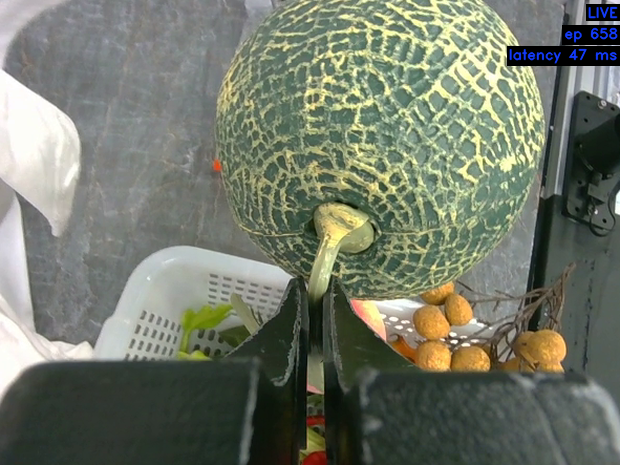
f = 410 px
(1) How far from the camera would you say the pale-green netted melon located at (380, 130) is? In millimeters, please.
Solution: 108
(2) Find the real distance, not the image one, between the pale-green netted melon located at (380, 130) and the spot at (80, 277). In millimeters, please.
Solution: 361
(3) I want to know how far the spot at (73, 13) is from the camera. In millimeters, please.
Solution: 459
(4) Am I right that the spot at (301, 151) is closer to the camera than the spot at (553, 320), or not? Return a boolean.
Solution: true
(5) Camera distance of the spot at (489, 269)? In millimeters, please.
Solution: 459
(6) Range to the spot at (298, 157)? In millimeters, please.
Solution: 117
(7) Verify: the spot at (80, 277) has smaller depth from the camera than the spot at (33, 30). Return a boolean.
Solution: true
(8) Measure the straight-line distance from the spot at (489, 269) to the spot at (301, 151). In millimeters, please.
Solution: 405
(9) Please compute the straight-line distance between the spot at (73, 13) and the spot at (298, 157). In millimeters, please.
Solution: 481
